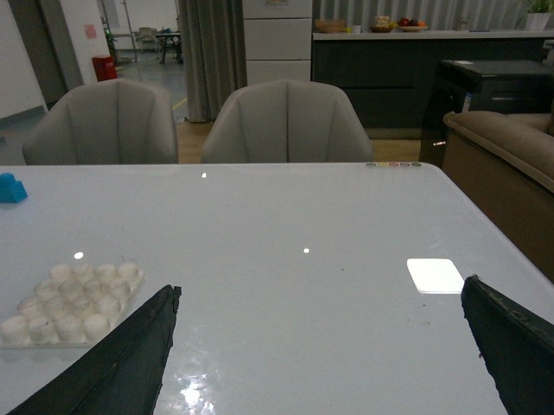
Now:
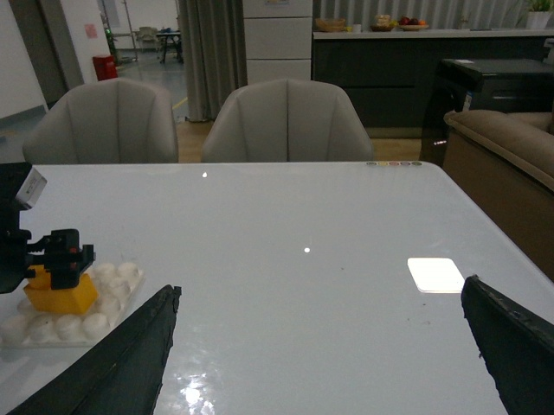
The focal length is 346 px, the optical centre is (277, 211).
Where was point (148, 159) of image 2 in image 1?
[148, 160]
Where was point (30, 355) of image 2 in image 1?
[31, 356]
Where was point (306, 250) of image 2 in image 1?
[306, 250]
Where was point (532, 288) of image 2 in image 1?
[531, 289]
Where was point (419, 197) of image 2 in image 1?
[418, 198]
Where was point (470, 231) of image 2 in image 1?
[469, 232]
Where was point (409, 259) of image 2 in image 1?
[409, 260]
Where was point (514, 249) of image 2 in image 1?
[513, 250]
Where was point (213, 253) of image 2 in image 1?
[213, 254]
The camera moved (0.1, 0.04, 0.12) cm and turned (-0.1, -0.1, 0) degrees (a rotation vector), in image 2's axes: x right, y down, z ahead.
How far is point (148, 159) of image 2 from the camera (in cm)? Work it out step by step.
Same point in image 1: (148, 160)
Lens distortion: small
Corrected for the turn = (148, 160) rotated by (0.1, 0.1, 0) degrees = (149, 159)
Disparity in x = 149 − 148 = 1 px, too small to triangulate
Depth ≈ 99.9 cm
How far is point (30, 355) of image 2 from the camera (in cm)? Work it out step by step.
Same point in image 1: (31, 356)
Lens distortion: small
Corrected for the turn = (31, 356) rotated by (0.1, 0.1, 0) degrees = (32, 355)
Disparity in x = 32 − 30 = 2 px, too small to triangulate
Depth ≈ 38.9 cm
